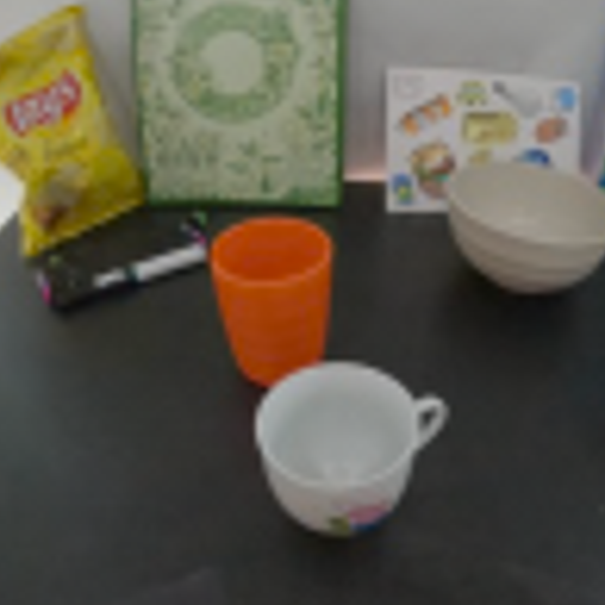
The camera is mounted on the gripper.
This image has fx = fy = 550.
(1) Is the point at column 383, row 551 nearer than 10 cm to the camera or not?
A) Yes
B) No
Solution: B) No
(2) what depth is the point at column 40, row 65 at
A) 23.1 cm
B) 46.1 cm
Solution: B) 46.1 cm
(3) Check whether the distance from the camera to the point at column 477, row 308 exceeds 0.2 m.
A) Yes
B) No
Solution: A) Yes
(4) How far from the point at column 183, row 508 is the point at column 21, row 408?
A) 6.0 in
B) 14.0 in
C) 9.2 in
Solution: A) 6.0 in
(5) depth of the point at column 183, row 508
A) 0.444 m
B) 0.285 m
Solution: B) 0.285 m
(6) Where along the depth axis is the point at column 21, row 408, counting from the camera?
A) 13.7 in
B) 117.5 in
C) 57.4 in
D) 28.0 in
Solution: A) 13.7 in
